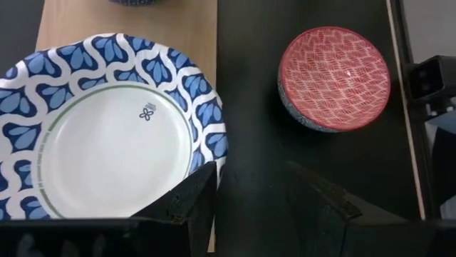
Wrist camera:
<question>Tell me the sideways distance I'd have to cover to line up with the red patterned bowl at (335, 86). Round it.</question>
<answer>Close to 12 centimeters to the right.</answer>
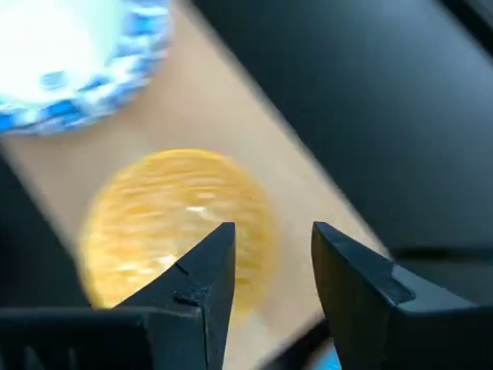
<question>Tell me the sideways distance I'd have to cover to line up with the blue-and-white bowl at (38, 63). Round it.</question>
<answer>Close to 18 centimeters to the left.</answer>
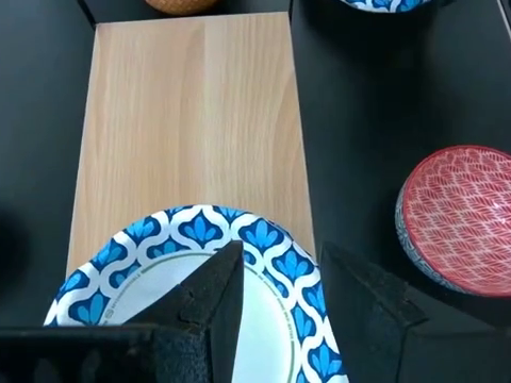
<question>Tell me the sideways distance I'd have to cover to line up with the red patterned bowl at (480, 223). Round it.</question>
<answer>Close to 19 centimeters to the right.</answer>
